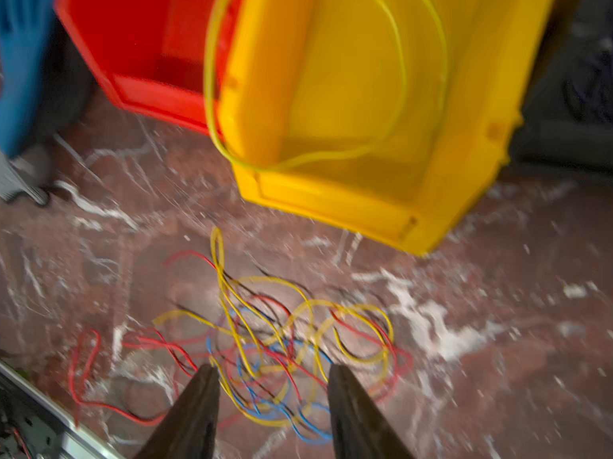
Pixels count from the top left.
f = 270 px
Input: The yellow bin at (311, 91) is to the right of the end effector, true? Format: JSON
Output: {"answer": true}
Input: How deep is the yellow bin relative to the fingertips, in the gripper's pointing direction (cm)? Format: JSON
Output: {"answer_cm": 15.1}
